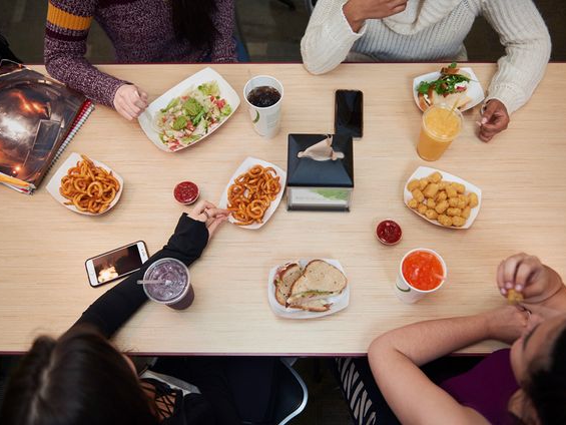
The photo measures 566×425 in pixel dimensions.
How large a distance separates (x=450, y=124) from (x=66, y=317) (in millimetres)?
1422

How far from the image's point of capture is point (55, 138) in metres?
1.56

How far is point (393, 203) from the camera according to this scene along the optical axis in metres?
1.47

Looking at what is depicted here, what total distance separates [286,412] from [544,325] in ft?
2.78

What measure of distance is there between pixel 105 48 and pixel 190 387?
2768 mm

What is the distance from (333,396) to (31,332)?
1449 mm

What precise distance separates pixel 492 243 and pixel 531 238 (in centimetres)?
13

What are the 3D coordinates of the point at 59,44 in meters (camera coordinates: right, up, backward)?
(-0.85, 0.64, -1.57)

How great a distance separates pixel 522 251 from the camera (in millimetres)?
1388

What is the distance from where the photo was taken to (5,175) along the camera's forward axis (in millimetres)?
1482

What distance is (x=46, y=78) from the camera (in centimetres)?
169

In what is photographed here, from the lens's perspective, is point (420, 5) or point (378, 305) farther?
point (420, 5)

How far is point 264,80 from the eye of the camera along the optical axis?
1.47 metres

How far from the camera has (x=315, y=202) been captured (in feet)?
4.66

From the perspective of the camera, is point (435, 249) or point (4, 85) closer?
point (435, 249)

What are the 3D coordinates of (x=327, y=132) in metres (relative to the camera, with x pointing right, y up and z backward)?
(0.17, 0.30, -1.58)

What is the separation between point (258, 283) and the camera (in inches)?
53.2

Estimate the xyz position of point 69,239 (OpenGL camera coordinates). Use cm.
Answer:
(-73, -9, -142)

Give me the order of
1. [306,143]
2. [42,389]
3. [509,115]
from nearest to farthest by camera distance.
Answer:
1. [42,389]
2. [306,143]
3. [509,115]

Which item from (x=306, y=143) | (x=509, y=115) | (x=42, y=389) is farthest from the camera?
(x=509, y=115)

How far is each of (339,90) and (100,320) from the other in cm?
118

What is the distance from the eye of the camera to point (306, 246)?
1407 millimetres

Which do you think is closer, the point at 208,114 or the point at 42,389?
the point at 42,389
